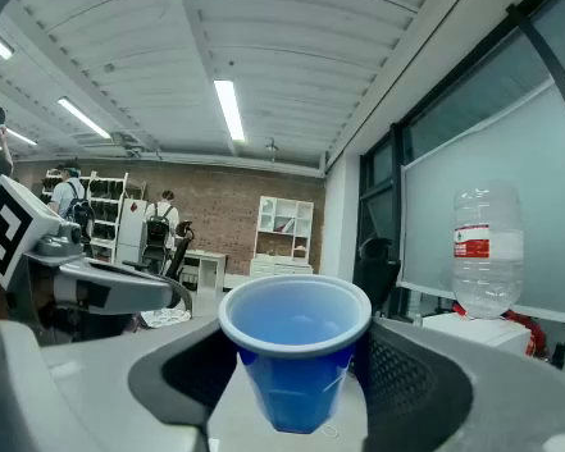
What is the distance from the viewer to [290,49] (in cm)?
142.2

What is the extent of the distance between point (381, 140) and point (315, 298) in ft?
8.93

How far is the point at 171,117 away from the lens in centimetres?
253.2

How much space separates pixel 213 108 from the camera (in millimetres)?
2267

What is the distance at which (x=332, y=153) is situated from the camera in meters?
3.16

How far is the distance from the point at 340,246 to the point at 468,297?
2.21 m

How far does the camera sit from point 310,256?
3561 millimetres

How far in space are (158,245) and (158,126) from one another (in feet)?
6.59

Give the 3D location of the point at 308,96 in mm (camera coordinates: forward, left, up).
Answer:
(2048, -291, 1548)

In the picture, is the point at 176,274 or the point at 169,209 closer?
the point at 176,274

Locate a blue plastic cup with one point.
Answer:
(295,350)

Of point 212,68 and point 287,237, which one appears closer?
point 212,68

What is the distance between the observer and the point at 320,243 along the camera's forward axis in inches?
141.56

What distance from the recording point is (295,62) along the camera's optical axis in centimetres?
157.4

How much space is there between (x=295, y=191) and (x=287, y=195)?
0.552 ft

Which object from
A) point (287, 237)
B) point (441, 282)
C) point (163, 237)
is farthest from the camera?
point (287, 237)

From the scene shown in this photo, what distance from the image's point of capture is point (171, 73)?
5.582 feet

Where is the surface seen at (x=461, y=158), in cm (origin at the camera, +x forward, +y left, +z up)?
(105.1, -130.7, 50.1)
